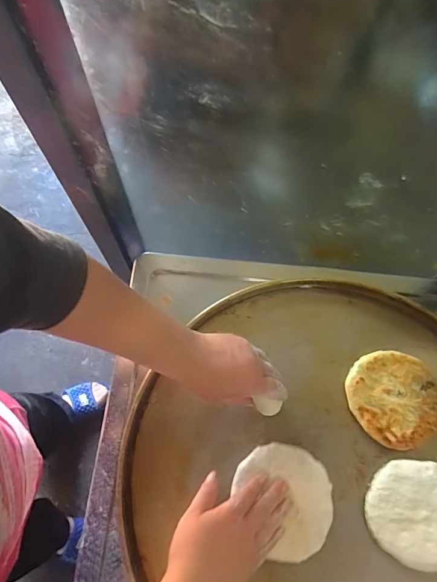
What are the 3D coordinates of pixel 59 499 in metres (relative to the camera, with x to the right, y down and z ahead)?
(-0.462, 0.603, 1.129)

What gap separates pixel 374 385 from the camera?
0.540 m

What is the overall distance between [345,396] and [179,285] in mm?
297

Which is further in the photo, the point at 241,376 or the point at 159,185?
the point at 159,185

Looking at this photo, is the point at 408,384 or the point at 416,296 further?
the point at 416,296

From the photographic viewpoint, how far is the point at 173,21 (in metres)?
0.365

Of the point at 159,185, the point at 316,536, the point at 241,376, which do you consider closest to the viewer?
the point at 241,376

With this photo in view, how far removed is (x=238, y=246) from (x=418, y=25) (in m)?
1.058

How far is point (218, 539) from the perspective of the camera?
41.3 cm

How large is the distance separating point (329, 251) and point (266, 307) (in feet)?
0.577

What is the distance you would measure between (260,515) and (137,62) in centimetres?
51.7

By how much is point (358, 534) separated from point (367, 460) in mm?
87

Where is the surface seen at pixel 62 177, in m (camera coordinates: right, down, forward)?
(-0.225, -0.163, 0.559)

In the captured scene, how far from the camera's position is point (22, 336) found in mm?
1282

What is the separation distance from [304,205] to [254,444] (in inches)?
13.50

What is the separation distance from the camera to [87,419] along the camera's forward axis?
1129mm

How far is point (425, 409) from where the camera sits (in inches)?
20.92

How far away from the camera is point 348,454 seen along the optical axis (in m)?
0.525

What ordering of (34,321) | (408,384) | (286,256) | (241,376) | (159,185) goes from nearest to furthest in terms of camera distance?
(34,321)
(241,376)
(408,384)
(159,185)
(286,256)

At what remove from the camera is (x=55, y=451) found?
112.6 centimetres

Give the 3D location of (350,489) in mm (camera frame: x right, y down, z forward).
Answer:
(167, 254, 511)

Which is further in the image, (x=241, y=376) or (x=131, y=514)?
(x=131, y=514)

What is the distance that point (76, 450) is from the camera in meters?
1.133
